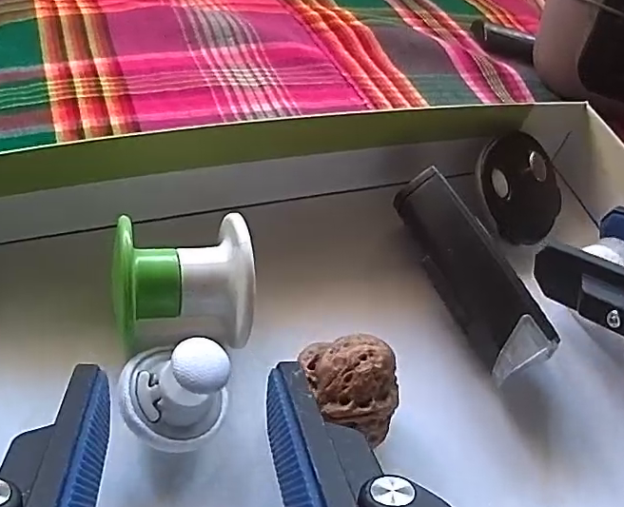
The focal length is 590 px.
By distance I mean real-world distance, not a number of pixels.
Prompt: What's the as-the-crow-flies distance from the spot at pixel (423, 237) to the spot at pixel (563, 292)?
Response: 5.0cm

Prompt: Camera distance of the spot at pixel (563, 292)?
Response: 17.5cm

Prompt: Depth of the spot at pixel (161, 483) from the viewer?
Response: 12.6cm

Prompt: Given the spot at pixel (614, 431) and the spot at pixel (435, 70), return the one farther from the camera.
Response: The spot at pixel (435, 70)

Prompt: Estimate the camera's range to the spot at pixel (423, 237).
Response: 17.5cm

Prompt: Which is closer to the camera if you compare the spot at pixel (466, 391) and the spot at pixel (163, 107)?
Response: The spot at pixel (466, 391)

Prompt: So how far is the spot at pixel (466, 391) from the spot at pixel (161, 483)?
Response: 8.9cm

